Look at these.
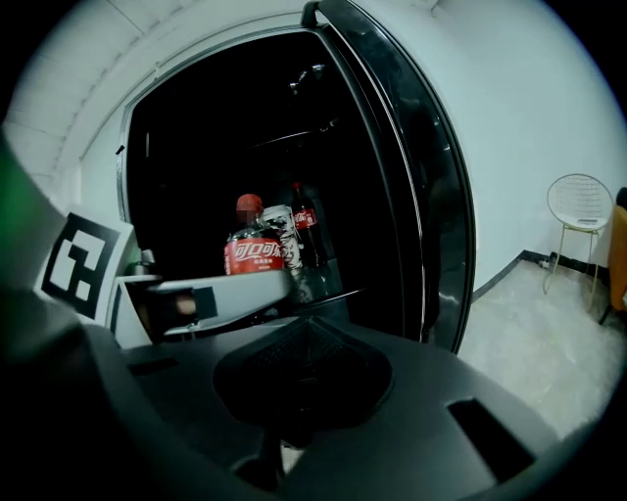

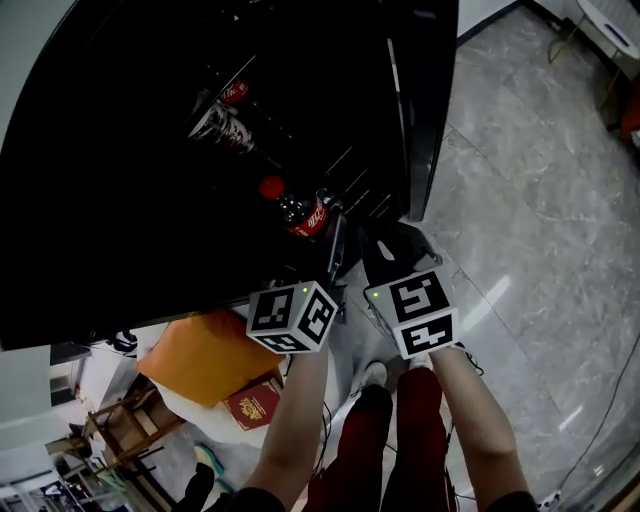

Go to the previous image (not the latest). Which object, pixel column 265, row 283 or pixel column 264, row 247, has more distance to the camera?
Pixel column 264, row 247
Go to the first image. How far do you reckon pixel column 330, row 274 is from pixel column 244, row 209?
32.8 centimetres
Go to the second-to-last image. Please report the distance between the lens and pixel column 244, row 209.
15.4 centimetres
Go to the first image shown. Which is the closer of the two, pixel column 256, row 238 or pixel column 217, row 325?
Pixel column 217, row 325
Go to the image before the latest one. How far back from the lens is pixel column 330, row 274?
43.0 centimetres
